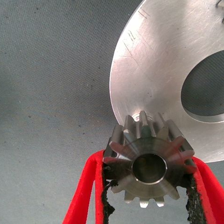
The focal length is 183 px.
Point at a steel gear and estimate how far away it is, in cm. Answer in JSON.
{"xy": [149, 163], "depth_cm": 7.8}
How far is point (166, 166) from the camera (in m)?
0.077
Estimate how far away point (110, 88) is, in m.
0.114
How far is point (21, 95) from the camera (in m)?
0.121
